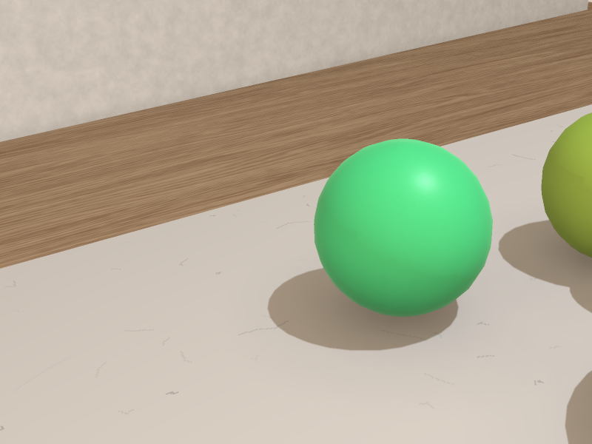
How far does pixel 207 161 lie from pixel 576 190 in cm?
250.5

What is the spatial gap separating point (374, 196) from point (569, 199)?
79mm

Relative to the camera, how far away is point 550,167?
277mm

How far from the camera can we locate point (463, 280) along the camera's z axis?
23.6 centimetres

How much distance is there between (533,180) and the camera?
36.4cm

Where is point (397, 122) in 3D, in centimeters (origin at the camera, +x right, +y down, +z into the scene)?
(39.5, -38.6, 305.1)

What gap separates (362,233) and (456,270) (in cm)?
3.0

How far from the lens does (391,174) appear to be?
0.756 ft

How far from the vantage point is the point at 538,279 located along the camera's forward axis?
27.6 centimetres

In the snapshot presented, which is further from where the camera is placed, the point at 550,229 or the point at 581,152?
the point at 550,229

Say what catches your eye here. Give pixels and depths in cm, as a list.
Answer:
- ball (402,227): 22.5 cm

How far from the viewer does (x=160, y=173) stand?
2.639m

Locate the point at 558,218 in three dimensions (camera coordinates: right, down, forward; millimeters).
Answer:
(92, -1, 275)

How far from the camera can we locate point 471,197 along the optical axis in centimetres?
23.3

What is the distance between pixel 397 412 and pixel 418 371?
20mm

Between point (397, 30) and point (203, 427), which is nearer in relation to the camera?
point (203, 427)

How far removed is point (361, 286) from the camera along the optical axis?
0.236 metres

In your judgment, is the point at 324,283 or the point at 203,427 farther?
the point at 324,283
